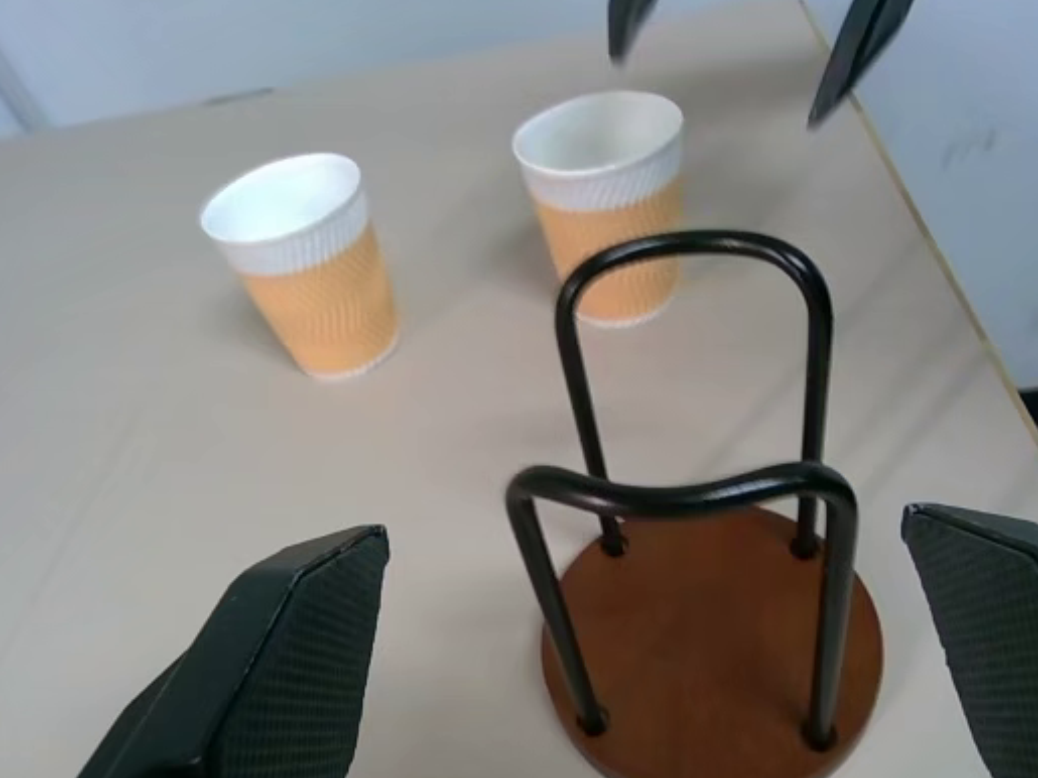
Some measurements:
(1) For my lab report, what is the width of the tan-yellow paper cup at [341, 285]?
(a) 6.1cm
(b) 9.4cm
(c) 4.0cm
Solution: a
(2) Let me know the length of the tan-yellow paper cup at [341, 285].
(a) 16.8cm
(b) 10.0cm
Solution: b
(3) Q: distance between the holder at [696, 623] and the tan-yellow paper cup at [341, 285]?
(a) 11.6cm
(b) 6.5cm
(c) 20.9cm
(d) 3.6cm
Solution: c
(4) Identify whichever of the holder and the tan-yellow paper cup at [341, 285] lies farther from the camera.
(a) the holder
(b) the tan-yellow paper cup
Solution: b
